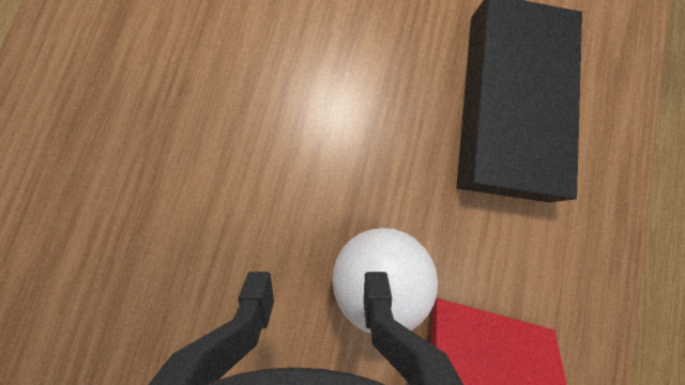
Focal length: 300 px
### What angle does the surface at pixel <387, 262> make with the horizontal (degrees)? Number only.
25

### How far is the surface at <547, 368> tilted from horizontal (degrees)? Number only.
28

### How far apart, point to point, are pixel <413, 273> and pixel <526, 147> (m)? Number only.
0.135

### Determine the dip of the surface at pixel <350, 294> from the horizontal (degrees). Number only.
49

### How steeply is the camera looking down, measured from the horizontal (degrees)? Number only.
81

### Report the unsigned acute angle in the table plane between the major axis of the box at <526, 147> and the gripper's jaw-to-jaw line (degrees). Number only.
82

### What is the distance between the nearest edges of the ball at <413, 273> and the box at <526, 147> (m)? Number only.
0.061

